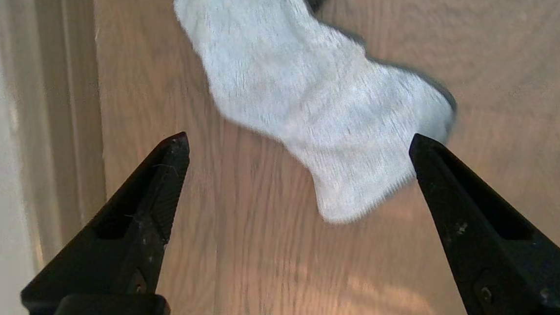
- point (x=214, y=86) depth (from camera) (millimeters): 225
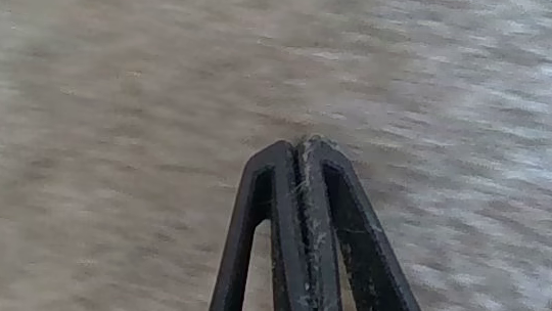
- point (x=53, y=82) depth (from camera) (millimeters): 161
